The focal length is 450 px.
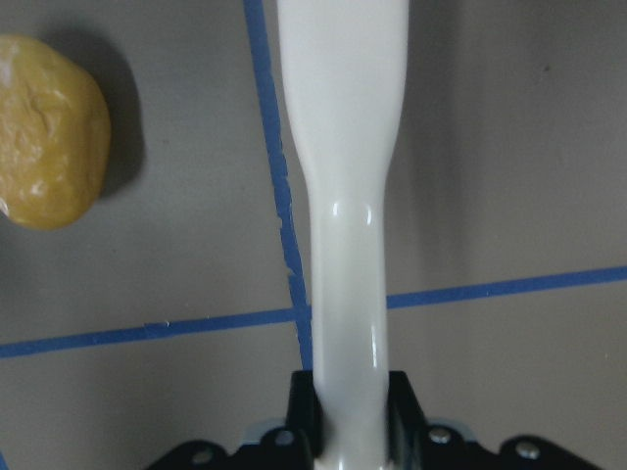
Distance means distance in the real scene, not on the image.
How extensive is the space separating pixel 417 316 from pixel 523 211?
9.2 centimetres

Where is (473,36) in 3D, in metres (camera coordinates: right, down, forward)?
(0.082, -0.104, 0.240)

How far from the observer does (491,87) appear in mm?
249

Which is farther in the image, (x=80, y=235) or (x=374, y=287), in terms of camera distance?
(x=80, y=235)

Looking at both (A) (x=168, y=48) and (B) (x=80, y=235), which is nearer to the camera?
(A) (x=168, y=48)

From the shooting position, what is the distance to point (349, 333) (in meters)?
0.140

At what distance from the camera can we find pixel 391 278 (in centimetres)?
28.5

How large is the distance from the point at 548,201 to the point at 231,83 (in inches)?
7.72

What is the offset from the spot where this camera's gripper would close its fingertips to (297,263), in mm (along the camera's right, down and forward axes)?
(-24, -40, 123)

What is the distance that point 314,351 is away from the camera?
0.476 ft

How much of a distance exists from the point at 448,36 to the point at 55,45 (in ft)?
0.688

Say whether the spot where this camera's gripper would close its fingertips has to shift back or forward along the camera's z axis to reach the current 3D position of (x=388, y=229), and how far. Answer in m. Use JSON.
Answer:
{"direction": "forward", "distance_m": 0.115}

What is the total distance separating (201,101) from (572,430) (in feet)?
1.105

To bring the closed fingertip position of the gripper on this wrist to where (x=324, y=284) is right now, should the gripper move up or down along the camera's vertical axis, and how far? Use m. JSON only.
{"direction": "up", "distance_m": 0.044}

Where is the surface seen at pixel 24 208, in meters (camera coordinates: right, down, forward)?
(-0.141, -0.011, 0.216)

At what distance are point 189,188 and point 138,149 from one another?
3.5 centimetres

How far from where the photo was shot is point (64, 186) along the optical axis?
0.708 feet

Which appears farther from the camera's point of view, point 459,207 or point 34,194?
point 459,207

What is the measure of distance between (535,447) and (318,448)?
64mm

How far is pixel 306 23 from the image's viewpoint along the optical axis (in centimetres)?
13.4

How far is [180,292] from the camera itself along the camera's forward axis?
0.288m

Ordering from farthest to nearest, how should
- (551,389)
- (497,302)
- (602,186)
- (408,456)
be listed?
1. (551,389)
2. (497,302)
3. (602,186)
4. (408,456)

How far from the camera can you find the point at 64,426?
32.2 cm

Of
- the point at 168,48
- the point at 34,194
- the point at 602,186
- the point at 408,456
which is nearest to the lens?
the point at 408,456

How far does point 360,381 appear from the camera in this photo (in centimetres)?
14.0

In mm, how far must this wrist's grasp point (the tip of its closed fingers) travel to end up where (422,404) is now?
179

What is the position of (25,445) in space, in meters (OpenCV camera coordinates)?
(-0.214, 0.156, 0.328)
